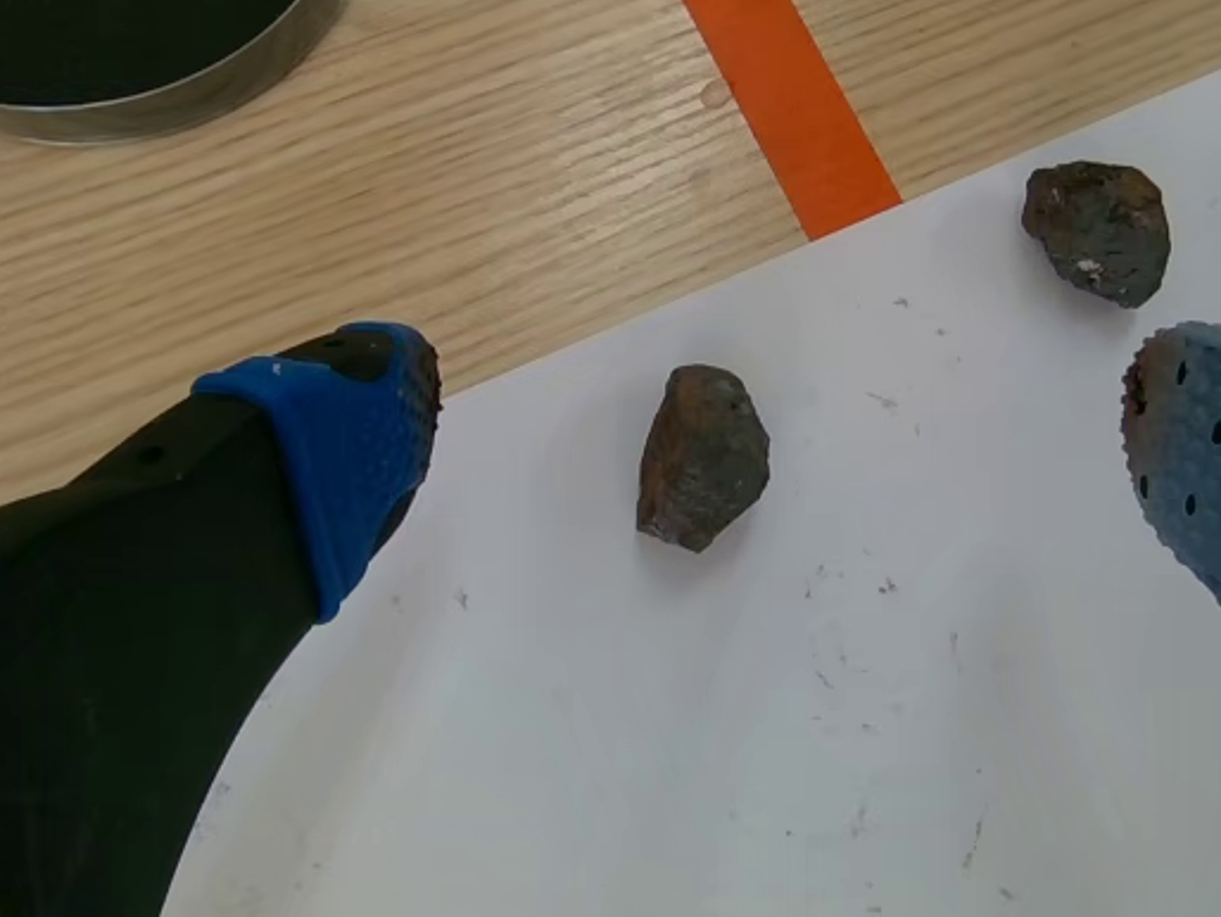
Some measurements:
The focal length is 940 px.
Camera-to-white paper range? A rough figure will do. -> 15 cm
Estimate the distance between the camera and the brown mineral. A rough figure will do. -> 13 cm
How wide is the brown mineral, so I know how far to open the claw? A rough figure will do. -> 2 cm
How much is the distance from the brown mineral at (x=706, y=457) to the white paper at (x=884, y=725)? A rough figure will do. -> 5 cm
